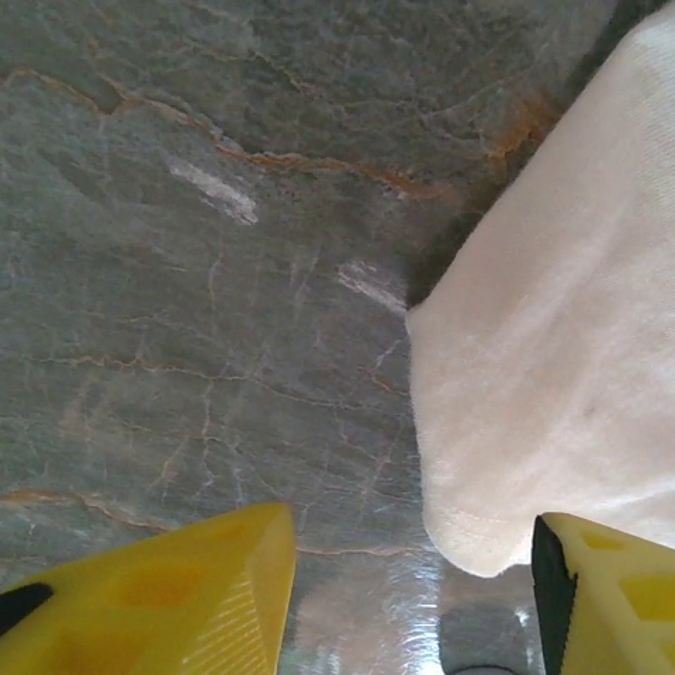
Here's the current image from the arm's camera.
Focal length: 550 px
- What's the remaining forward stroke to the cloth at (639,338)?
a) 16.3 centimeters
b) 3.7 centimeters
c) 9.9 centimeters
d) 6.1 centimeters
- b)
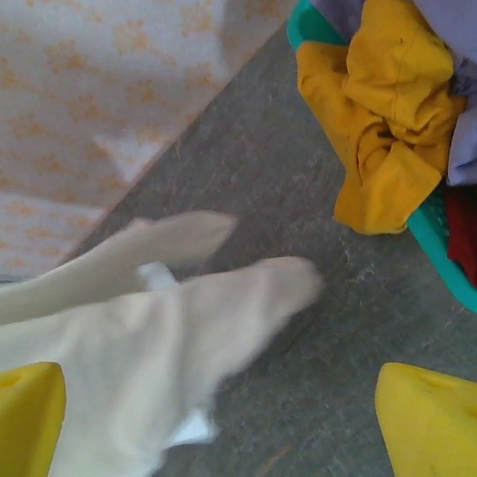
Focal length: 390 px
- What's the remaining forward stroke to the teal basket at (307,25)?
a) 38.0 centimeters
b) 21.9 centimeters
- a)
